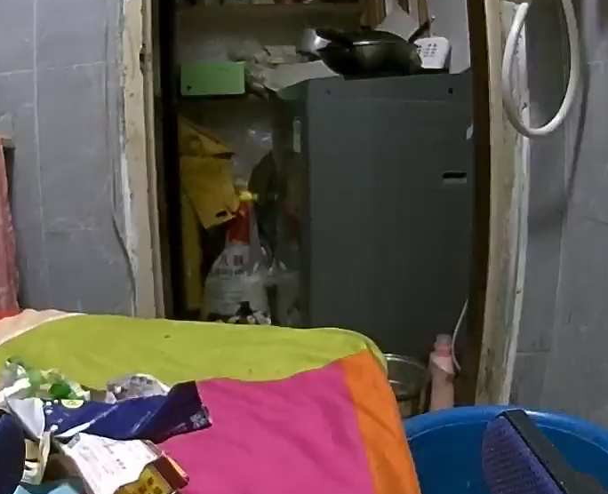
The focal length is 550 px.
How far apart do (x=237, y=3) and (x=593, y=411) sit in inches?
76.21

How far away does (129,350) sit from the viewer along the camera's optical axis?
0.512 metres

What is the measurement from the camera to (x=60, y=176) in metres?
0.909

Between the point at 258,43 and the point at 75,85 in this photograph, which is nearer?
the point at 75,85

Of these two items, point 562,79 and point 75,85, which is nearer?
point 75,85

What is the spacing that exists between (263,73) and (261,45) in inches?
6.47

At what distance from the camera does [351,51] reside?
1503mm

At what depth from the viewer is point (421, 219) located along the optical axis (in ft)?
4.631

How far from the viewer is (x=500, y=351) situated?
1108 millimetres

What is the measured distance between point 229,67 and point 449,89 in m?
0.975

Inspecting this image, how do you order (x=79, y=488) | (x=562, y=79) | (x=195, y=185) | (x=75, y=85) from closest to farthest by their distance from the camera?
(x=79, y=488) < (x=75, y=85) < (x=562, y=79) < (x=195, y=185)

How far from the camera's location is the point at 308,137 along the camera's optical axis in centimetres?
132.1

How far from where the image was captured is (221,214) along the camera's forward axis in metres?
1.920

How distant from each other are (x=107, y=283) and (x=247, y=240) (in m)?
0.976

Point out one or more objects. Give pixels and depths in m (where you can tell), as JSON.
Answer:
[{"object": "wok", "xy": [371, 46], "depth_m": 1.506}, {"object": "grey cabinet", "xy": [388, 187], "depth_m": 1.380}, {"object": "open doorway", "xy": [308, 18]}]

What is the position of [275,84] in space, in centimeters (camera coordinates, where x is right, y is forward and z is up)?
(-10.3, 202.3, 61.8)

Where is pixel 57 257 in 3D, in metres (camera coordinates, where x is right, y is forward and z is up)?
(-0.450, 0.931, -0.018)

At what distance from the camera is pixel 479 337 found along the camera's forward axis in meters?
1.143
